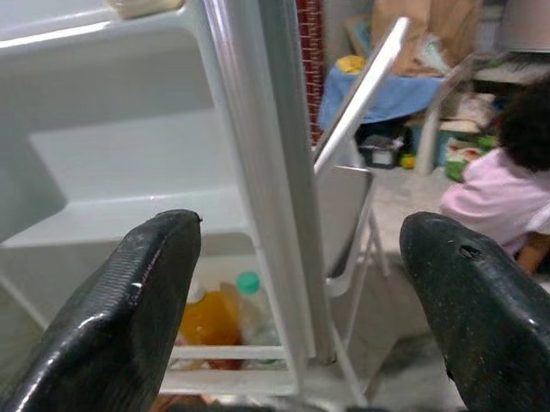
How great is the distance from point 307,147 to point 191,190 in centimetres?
15.0

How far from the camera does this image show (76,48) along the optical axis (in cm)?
28.1

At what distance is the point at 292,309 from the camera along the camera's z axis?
1.612ft

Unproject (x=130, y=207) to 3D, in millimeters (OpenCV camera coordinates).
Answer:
(-190, 4, 448)

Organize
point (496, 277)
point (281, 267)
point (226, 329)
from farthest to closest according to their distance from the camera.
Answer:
point (226, 329), point (281, 267), point (496, 277)

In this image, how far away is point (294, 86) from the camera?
1.145ft

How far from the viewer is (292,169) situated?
0.405 meters

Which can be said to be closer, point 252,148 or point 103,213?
point 252,148

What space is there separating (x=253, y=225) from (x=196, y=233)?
250mm

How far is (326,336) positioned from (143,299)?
0.607 meters

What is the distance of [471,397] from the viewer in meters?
0.070

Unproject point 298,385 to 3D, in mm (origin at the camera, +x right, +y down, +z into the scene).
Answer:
(33, 286, 545)

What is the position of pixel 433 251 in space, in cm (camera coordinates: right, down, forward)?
(3.8, 1.2, 8.4)

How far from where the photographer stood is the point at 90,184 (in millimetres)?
448

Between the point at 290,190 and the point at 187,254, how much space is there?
0.334 meters

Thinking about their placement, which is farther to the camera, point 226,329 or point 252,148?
point 226,329

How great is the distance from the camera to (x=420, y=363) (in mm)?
894

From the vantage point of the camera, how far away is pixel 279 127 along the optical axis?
0.370 meters

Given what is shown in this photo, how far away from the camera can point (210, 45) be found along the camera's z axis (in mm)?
254

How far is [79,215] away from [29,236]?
67mm

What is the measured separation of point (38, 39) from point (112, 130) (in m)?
0.130

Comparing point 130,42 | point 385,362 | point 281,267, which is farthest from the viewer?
point 385,362

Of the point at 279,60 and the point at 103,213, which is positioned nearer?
the point at 279,60
